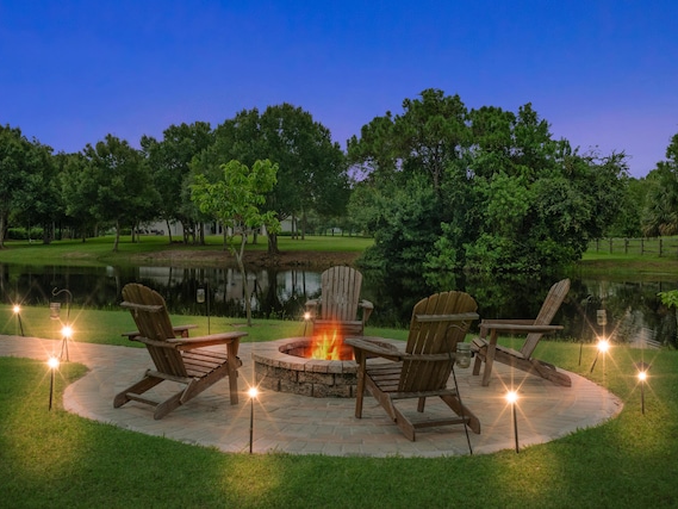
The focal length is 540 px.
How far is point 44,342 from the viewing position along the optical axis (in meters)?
8.72

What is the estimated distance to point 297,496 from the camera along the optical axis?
331 centimetres

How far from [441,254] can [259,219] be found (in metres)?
22.3

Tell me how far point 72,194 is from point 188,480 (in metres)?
44.7

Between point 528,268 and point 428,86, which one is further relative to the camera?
point 428,86

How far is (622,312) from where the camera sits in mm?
16769

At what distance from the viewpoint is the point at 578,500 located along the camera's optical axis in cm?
335

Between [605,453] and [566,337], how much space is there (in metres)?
8.49

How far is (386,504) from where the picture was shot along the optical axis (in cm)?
324

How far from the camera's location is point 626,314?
54.2ft

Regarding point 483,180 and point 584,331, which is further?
point 483,180

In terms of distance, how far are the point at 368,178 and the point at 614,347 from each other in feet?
102

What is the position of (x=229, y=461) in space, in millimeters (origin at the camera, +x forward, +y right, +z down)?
(3805, -773, 1460)

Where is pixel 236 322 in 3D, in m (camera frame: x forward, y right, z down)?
(11.80, -2.24, 1.48)

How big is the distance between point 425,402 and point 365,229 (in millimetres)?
29499

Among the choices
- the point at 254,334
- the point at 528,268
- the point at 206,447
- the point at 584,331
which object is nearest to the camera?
the point at 206,447

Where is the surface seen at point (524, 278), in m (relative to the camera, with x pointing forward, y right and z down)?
(27.99, 9.50, 1.22)

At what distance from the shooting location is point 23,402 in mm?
5180

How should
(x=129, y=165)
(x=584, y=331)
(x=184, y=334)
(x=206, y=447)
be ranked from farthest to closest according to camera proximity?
1. (x=129, y=165)
2. (x=584, y=331)
3. (x=184, y=334)
4. (x=206, y=447)

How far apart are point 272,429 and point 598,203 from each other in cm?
2951

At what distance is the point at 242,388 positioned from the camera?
595cm

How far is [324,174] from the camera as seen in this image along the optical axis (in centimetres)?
4058

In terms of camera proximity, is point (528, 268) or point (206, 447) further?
point (528, 268)
